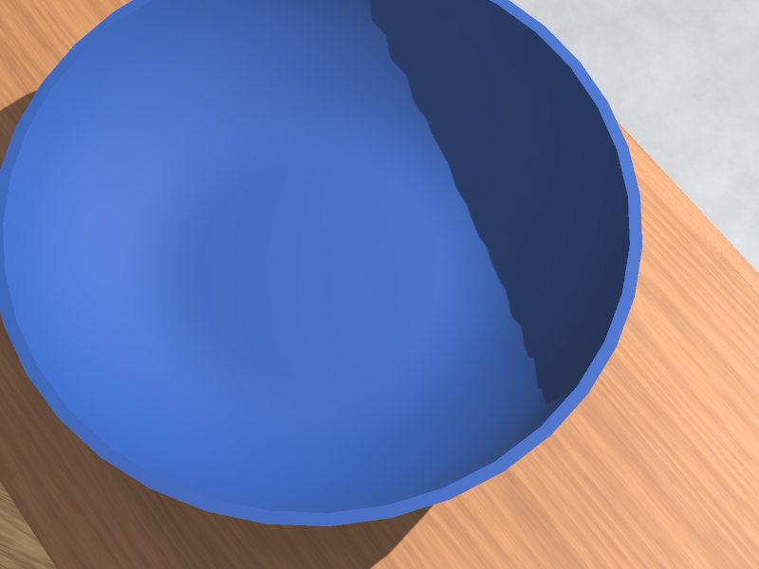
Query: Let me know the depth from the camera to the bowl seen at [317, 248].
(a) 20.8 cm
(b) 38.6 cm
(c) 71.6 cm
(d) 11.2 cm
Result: b
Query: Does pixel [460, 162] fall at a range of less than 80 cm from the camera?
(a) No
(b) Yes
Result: b
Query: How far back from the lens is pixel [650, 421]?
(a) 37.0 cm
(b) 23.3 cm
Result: a
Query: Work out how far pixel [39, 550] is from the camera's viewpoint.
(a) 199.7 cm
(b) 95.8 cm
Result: b
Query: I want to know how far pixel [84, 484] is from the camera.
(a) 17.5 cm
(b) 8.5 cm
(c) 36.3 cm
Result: c
